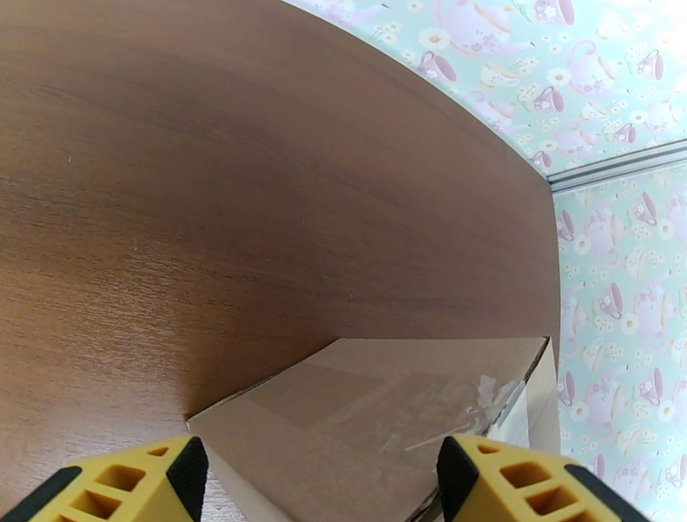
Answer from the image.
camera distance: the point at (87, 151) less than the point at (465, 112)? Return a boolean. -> True
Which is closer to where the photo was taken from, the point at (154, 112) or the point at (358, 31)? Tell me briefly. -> Going with the point at (154, 112).
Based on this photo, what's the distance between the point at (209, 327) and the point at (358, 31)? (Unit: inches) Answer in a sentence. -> It comes to 14.4 inches.
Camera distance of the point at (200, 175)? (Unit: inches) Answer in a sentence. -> The depth is 8.8 inches.
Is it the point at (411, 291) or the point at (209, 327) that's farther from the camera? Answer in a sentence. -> The point at (411, 291) is the farther one.
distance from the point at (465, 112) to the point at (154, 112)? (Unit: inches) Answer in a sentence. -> They're about 15.2 inches apart.
